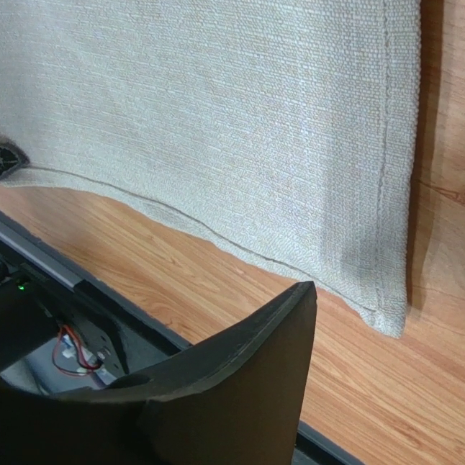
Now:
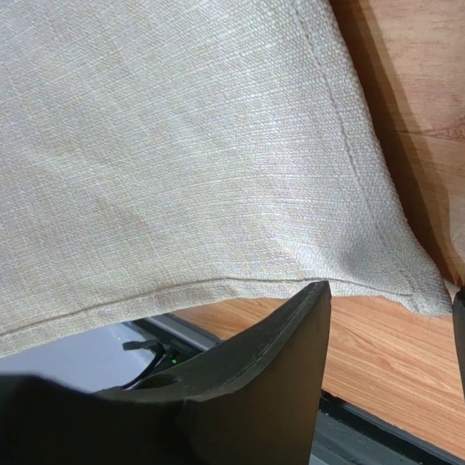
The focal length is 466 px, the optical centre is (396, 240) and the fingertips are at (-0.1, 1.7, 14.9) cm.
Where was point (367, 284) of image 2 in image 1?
[336, 289]
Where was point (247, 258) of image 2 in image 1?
[224, 222]
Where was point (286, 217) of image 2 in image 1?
[277, 210]
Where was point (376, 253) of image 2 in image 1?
[363, 269]
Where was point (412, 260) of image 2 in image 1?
[392, 284]
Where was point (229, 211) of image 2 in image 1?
[218, 179]
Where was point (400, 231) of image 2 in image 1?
[397, 259]
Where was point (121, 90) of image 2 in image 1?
[146, 26]
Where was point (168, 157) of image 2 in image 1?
[176, 104]
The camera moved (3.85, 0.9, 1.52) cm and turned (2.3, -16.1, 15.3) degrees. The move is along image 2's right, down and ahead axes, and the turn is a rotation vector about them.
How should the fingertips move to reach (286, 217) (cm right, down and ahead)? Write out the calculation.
Match in image 1: (277, 210)
Lens distortion: small
With the camera's turn undone = (277, 210) rotated by (-2.3, 16.1, -15.3) degrees = (408, 244)
Parallax in x = 408 - 286 = 122 px
Pixels from centre = 408 - 396 = 12 px
Depth = (focal length · move right - pixels from centre · move ahead) / parallax = (466 · 3.85 - 12 · 1.52) / 122 = (1794.1 - 18.24) / 122 = 1775.86 / 122 = 14.6 cm
Right of the camera = (x - centre x) · depth / focal length = (286 - 396) · 14.6 / 466 = -3.4 cm
Down from the camera = (y - centre y) · depth / focal length = (217 - 240) · 14.6 / 466 = -0.7 cm
Offset = (right, down, depth) - fingertips = (-3.4, -0.7, 14.6) - (-0.1, 1.7, 14.9) = (-3.3, -2.4, -0.3) cm
Would closing now pinch that exact spot? no
